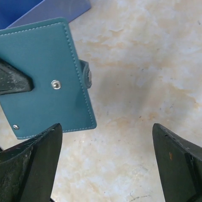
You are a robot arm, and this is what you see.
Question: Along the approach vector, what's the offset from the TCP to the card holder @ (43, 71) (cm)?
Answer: 3.8 centimetres

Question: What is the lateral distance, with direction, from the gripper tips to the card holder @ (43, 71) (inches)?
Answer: 2.1 inches left

